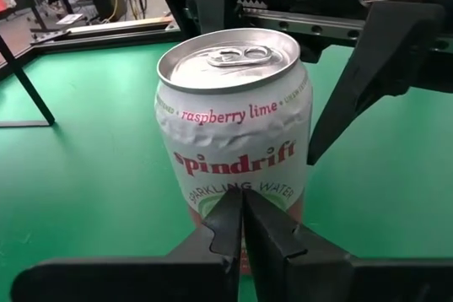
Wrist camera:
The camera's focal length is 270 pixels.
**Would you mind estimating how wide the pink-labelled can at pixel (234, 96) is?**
It's about 5.6 cm across.

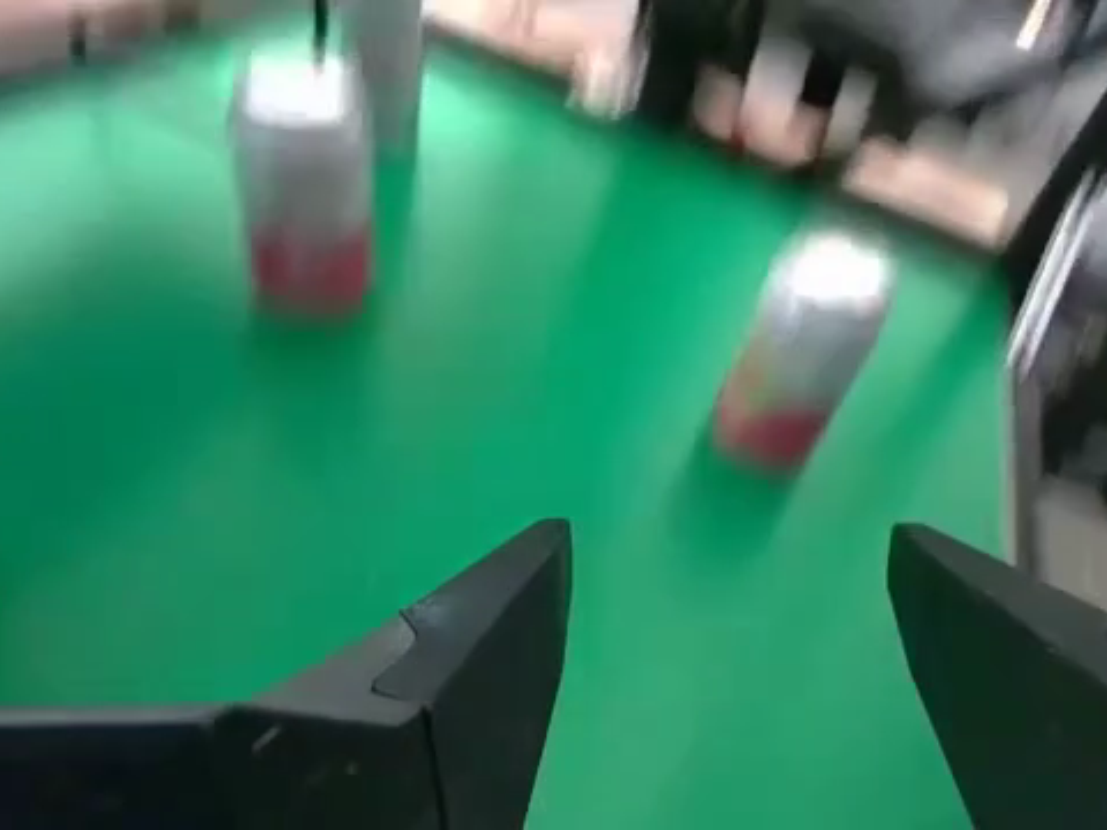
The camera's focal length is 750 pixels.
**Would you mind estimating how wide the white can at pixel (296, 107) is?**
It's about 6.1 cm across.

